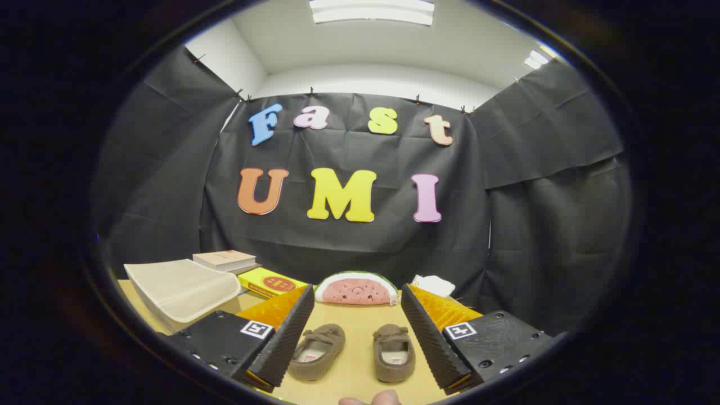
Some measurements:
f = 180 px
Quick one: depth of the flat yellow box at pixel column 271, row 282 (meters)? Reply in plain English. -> From the lens, the flat yellow box at pixel column 271, row 282 is about 0.55m away.
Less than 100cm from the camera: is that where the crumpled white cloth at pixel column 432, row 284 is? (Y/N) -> Y
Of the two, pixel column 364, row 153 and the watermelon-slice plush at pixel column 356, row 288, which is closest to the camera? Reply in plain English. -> In the depth comparison of pixel column 364, row 153 and the watermelon-slice plush at pixel column 356, row 288, the closer one is the watermelon-slice plush at pixel column 356, row 288.
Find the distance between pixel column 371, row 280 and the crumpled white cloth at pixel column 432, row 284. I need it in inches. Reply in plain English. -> Measured point to point, pixel column 371, row 280 and the crumpled white cloth at pixel column 432, row 284 are 9in apart.
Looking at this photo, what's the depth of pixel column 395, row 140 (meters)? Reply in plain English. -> The distance between the lens and pixel column 395, row 140 is 1.03m.
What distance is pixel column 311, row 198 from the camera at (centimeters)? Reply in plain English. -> Looking through the camera, pixel column 311, row 198 is about 95cm away.
